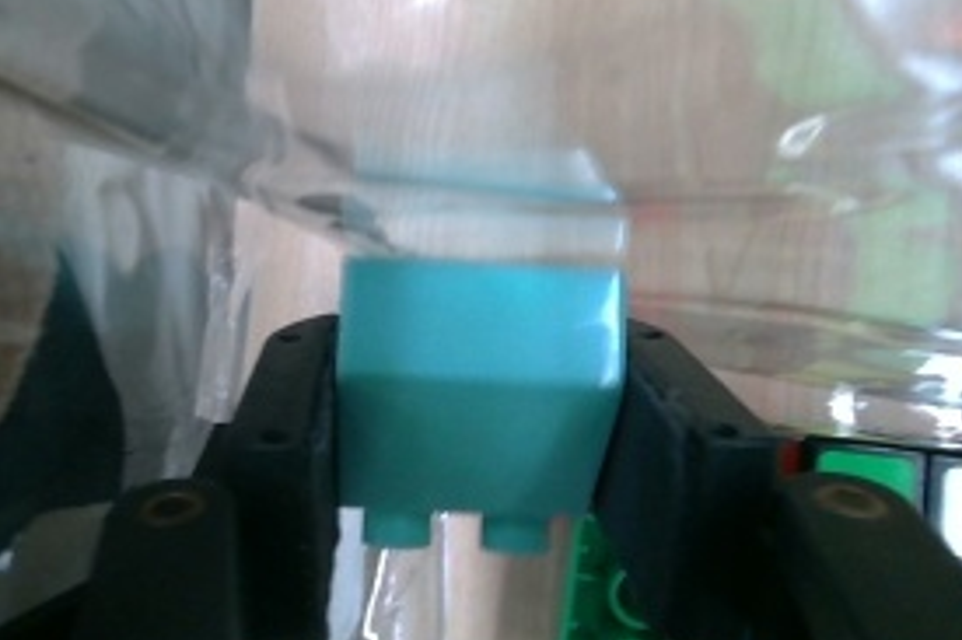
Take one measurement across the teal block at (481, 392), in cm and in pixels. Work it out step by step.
True span: about 3.3 cm
Opposite edges: (481, 260), (481, 515)
Span in pixels = 515 - 260 = 255 px
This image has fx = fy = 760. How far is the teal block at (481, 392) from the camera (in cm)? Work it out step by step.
Depth = focal length * true span / span in pixels = 760 * 3.3 / 255 = 9.8 cm
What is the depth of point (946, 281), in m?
0.165
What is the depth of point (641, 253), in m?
0.186
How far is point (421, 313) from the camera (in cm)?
9.1
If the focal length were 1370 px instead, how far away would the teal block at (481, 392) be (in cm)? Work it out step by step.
Depth = focal length * true span / span in pixels = 1370 * 3.3 / 255 = 17.7 cm
